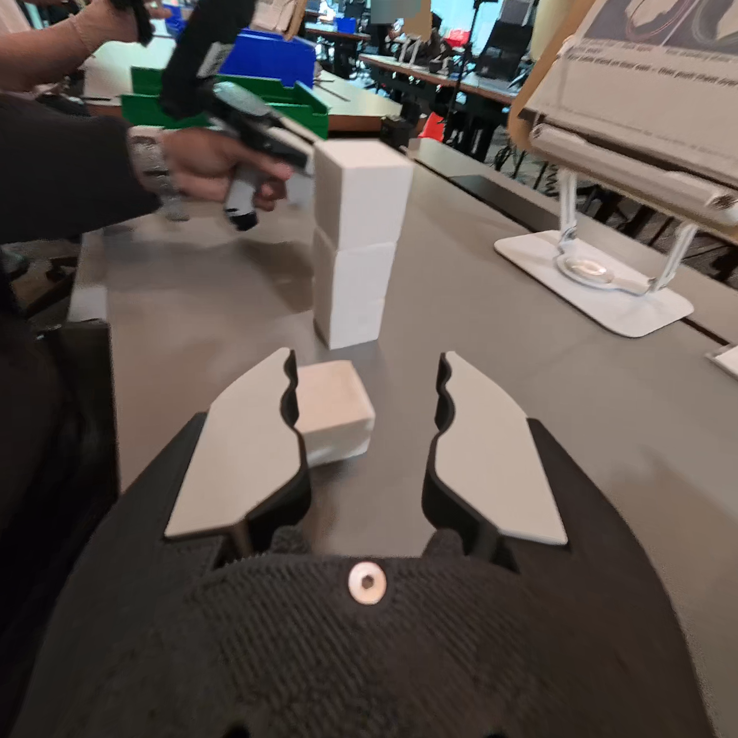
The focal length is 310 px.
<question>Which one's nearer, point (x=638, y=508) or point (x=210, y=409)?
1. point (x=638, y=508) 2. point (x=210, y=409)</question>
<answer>2. point (x=210, y=409)</answer>
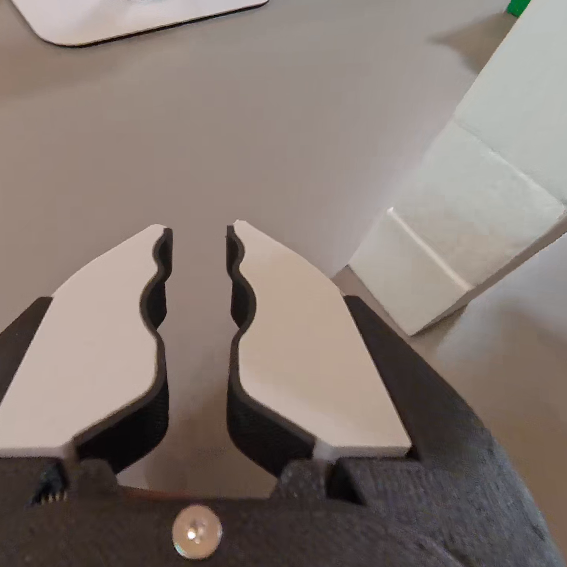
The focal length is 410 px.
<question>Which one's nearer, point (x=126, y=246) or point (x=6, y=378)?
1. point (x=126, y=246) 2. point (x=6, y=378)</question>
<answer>2. point (x=6, y=378)</answer>
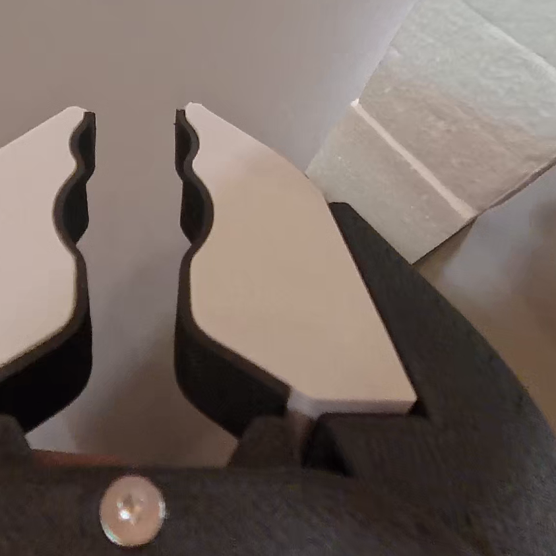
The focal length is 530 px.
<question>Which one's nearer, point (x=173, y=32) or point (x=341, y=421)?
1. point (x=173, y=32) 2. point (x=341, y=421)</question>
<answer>2. point (x=341, y=421)</answer>
